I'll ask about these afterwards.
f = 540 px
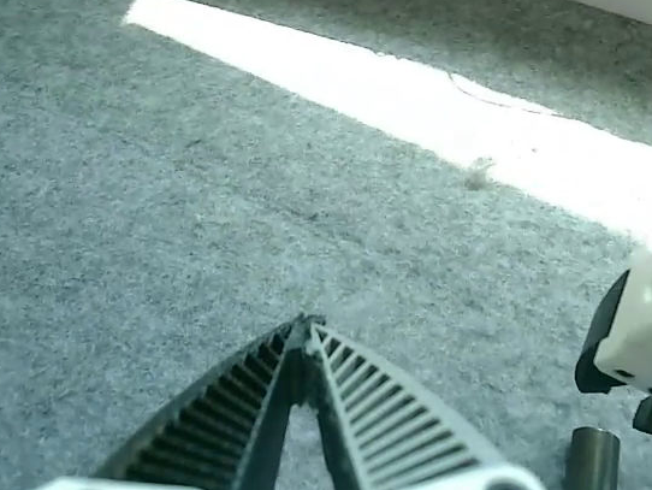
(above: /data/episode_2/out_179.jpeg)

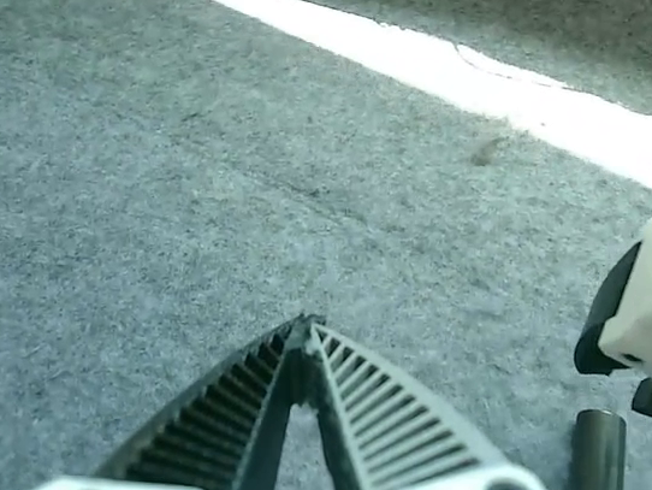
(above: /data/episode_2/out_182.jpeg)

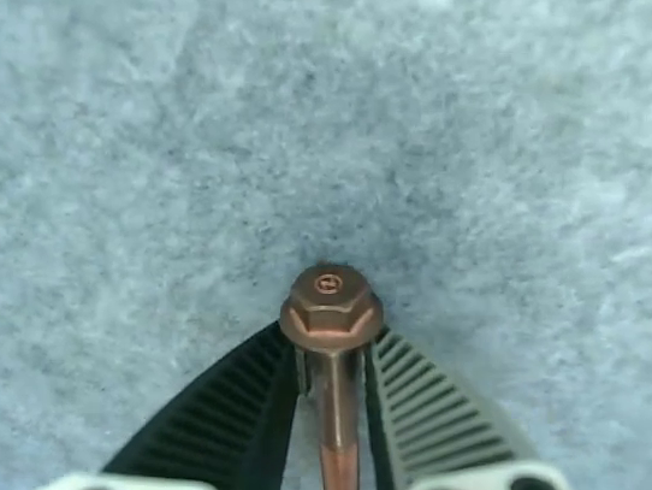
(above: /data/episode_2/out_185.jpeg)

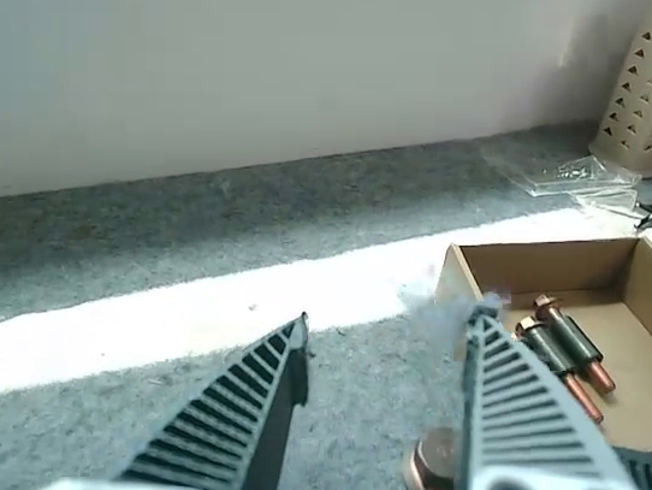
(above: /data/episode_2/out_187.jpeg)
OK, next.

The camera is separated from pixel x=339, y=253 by 42.0 cm.
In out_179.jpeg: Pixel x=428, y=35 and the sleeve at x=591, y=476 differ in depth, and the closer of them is the sleeve at x=591, y=476.
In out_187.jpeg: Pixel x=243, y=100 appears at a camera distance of 46.6 cm.
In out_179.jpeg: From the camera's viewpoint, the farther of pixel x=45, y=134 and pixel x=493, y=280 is pixel x=45, y=134.
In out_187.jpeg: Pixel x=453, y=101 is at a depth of 54.5 cm.
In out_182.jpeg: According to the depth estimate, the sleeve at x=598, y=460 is 19.8 cm from the camera.
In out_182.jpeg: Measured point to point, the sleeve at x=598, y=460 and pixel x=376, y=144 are 18.4 cm apart.
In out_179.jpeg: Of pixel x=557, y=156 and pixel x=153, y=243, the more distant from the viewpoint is pixel x=557, y=156.
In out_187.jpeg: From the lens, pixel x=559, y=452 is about 8.0 cm away.
